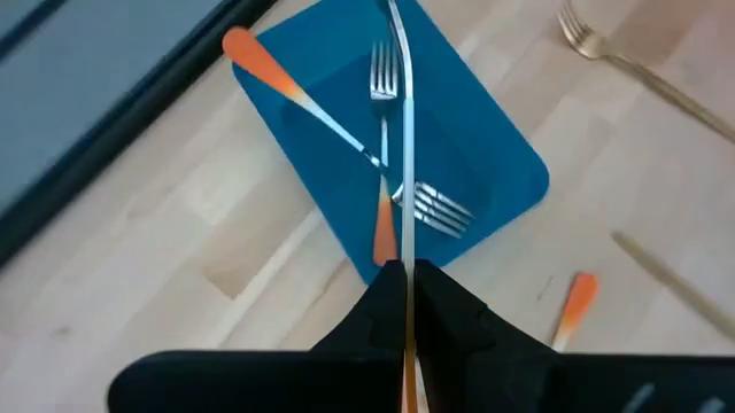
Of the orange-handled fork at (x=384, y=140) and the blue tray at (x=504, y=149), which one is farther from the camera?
the orange-handled fork

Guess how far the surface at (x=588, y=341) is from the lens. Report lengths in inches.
10.2 inches

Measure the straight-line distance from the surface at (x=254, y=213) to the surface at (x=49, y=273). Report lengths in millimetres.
156 millimetres

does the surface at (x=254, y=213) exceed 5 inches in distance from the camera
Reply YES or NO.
YES

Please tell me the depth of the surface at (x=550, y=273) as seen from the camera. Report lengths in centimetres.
27.0 centimetres

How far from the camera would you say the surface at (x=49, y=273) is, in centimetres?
27.2 centimetres

